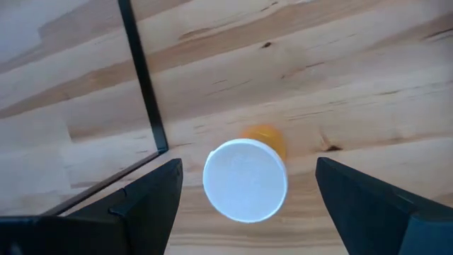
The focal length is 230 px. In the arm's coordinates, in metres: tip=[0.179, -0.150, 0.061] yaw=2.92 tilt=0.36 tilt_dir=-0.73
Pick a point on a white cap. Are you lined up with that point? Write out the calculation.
White cap: at (244, 173)
Going straight down, the gripper lands at: (257, 162)
Gap right in the picture ≈ -0.007 m
Gap up in the picture ≈ -0.007 m
Picture right, in the arm's axes = (cos(yaw), sin(yaw)) = (cos(2.92), sin(2.92)) = (-0.976, 0.220)
Picture up, in the arm's axes = (-sin(yaw), cos(yaw)) = (-0.220, -0.976)
Move = gap right × picture right + gap up × picture up = -0.007 × (-0.976, 0.220) + (-0.007) × (-0.220, -0.976) = (0.008, 0.005) m
Target = tip + move = (0.179, -0.150) + (0.008, 0.005) = (0.187, -0.145) m
Length of the move = √(0.008² + 0.005²) = 0.009 m
Lined up (within 0.02 m)? 0.009 < 0.02, so yes
